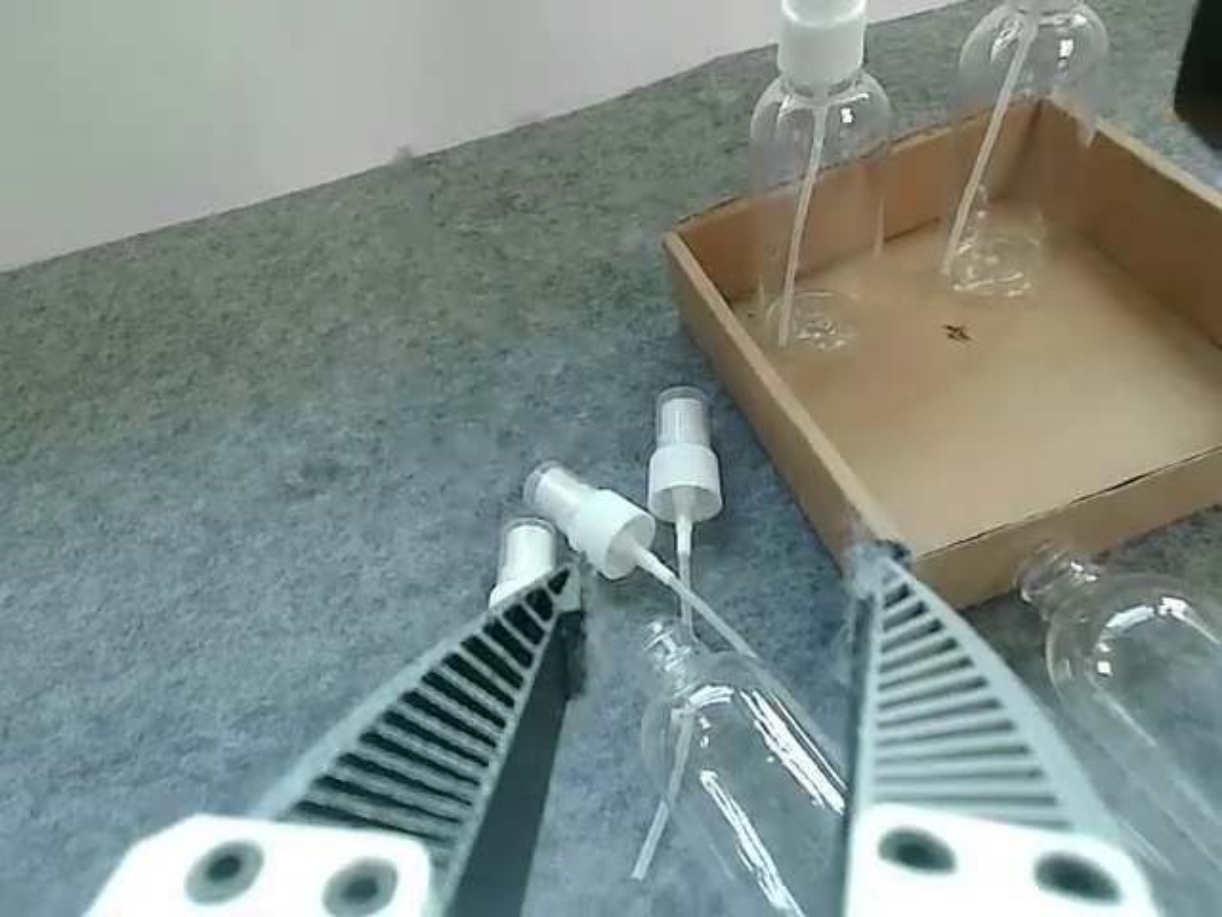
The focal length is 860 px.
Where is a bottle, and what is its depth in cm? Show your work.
Location: (821, 119)
Edge pixels: (751, 174), (881, 174)
Apparent size = 881 − 751 = 130 px
Physical size ≈ 3.8 cm
Distance from the camera = focal length × physical size / apparent size = 860 × 3.8 / 130 = 25.1 cm
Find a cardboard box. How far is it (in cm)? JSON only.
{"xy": [1066, 421], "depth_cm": 27.0}
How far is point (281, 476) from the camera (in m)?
0.319
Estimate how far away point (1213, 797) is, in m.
0.199
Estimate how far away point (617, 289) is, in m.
0.350
